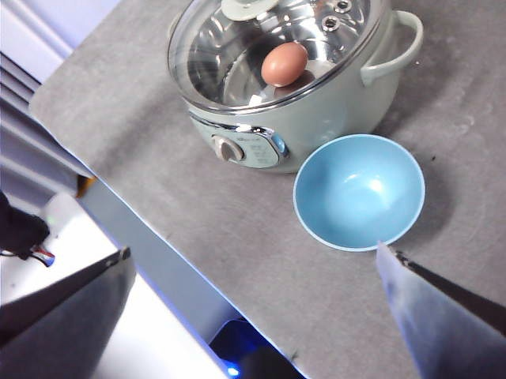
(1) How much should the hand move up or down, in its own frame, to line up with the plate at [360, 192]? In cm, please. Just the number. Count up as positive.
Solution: -7.2
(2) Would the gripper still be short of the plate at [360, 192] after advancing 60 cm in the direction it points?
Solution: no
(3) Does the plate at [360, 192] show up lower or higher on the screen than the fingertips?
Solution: higher
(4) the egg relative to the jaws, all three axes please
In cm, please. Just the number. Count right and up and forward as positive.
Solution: 2.9, 5.7, 31.2
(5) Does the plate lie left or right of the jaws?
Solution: right
